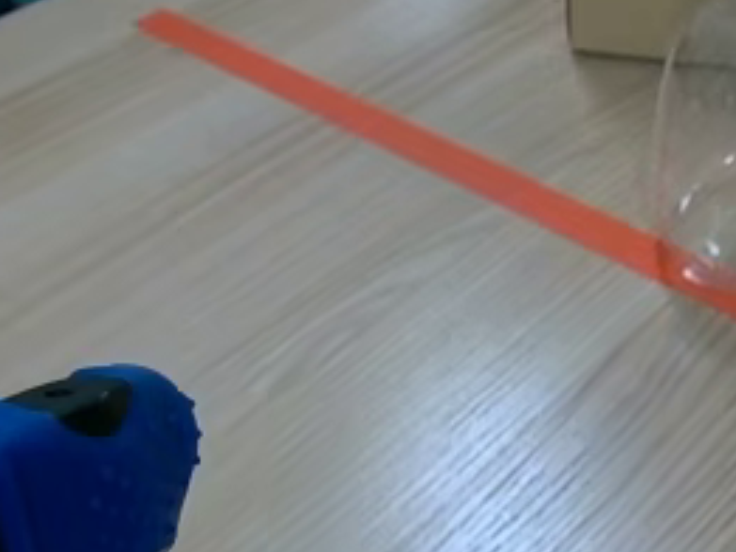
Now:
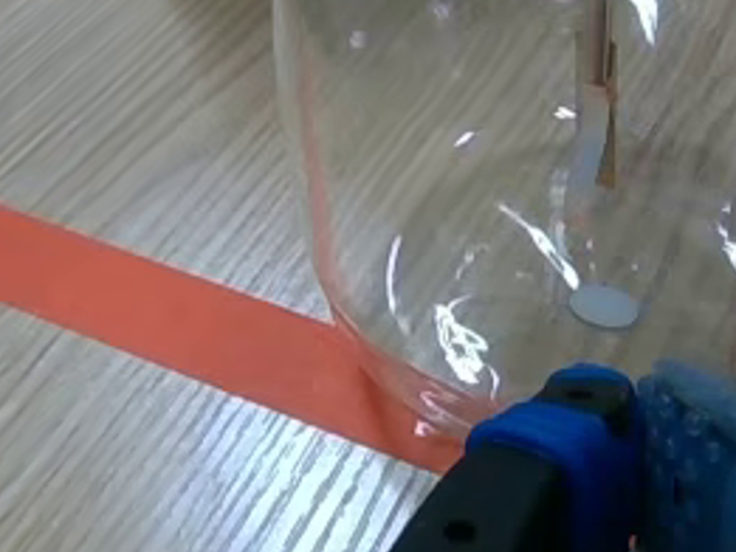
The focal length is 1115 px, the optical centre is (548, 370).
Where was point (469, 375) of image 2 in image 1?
[712, 254]
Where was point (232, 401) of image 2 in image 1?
[596, 253]
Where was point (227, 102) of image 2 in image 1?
[606, 130]
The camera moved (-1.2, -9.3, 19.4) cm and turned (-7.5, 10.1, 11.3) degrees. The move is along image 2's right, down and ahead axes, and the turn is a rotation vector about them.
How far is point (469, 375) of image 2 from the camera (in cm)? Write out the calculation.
In image 1: (712, 254)
Lens distortion: small
Corrected for the turn = (712, 254) rotated by (7.5, -10.1, -11.3) degrees = (476, 95)
Shift in y = 95 - 375 = -280 px
Pixels from centre = 95 - 370 = -275 px
Depth = (focal length * move down - pixels from centre * move ahead) / shift = (1115 * (-9.3) - (-275) * 19.4) / (-280) = (-10369.5 - (-5335)) / (-280) = -5034.5 / (-280) = 18.0 cm
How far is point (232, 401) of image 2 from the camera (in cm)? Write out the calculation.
In image 1: (596, 253)
Lens distortion: small
Corrected for the turn = (596, 253) rotated by (7.5, -10.1, -11.3) degrees = (359, 113)
Shift in y = 113 - 401 = -288 px
Pixels from centre = 113 - 370 = -257 px
Depth = (focal length * move down - pixels from centre * move ahead) / shift = (1115 * (-9.3) - (-257) * 19.4) / (-288) = (-10369.5 - (-4985.8)) / (-288) = -5383.7 / (-288) = 18.7 cm
